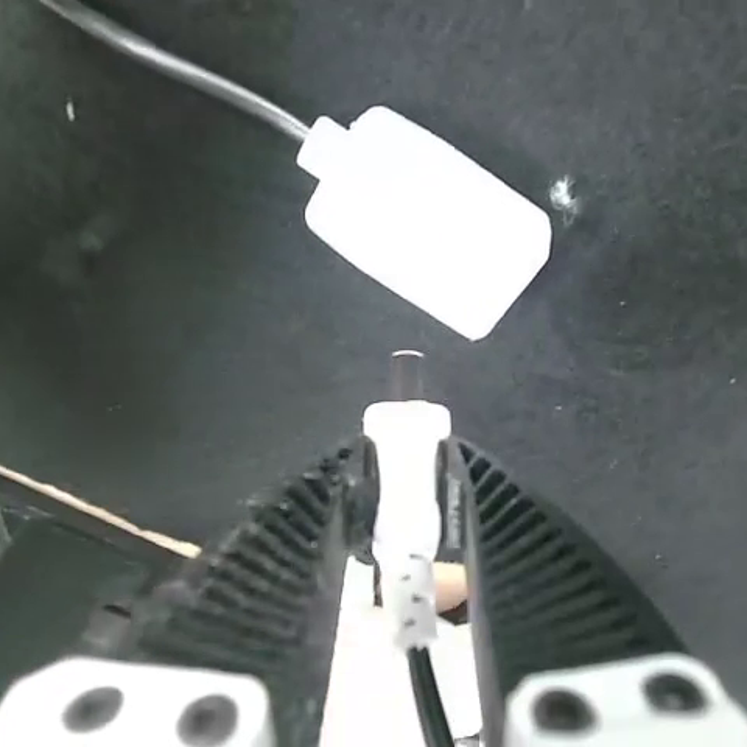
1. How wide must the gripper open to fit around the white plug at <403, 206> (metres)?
Just about 0.033 m.
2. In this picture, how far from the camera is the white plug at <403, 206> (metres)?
Roughly 0.150 m from the viewpoint.
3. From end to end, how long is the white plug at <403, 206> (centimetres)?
My estimate is 5.7 cm.
